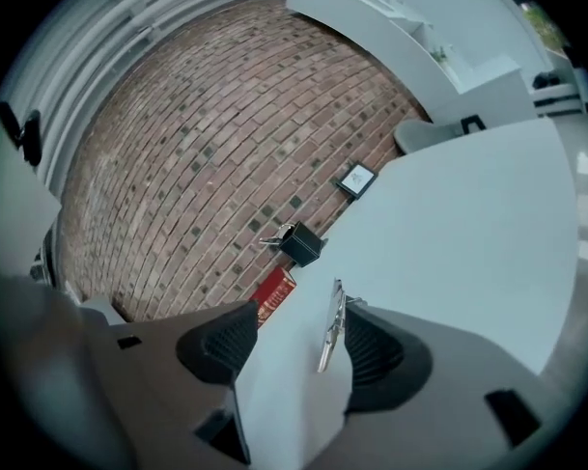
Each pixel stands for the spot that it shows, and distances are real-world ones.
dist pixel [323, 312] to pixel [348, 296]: 62 mm
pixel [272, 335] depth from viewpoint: 332 mm
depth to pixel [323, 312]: 261 mm
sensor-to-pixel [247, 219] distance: 551 mm
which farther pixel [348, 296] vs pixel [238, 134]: Pixel [238, 134]
